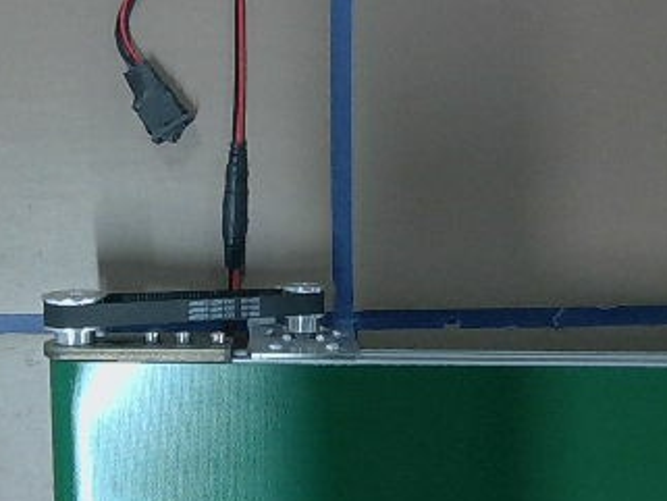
From this vantage point, how far off is the spot at column 657, row 458? (in centimeters) A rough figure will do.
approx. 42 cm

From this vantage point, how far off is the spot at column 308, row 102? (in centimeters) A rough figure will do.
approx. 46 cm

From this vantage point, how far off is the spot at column 422, row 375? (in centimeters) A rough figure will do.
approx. 41 cm

From this vantage point, how far off is the spot at column 287, row 169? (in centimeters) A rough figure will do.
approx. 47 cm

From this vantage point, how far off is the spot at column 61, row 138? (in centimeters) A rough figure will do.
approx. 46 cm

From this vantage point, how far off is the spot at column 516, row 117? (in centimeters) A rough figure will do.
approx. 47 cm

